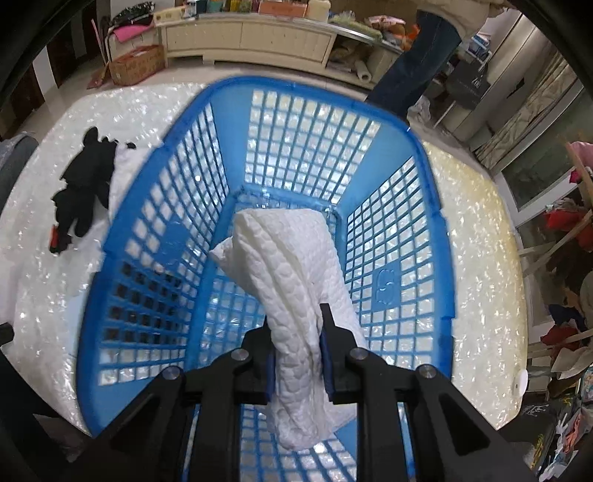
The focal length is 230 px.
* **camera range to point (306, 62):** 109 cm
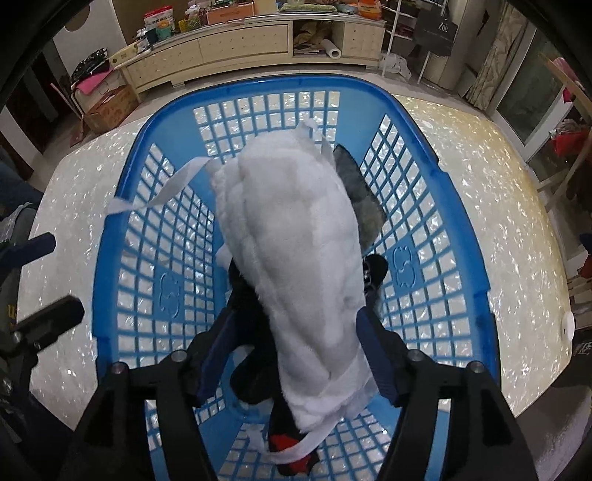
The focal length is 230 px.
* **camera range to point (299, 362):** 10 cm
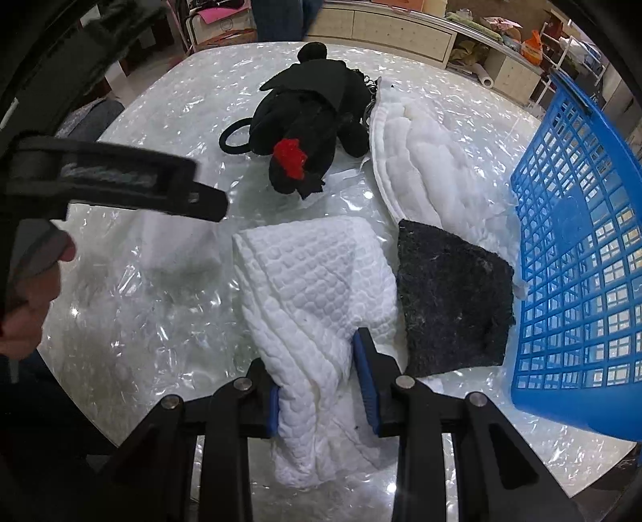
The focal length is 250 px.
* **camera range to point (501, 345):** 12 cm
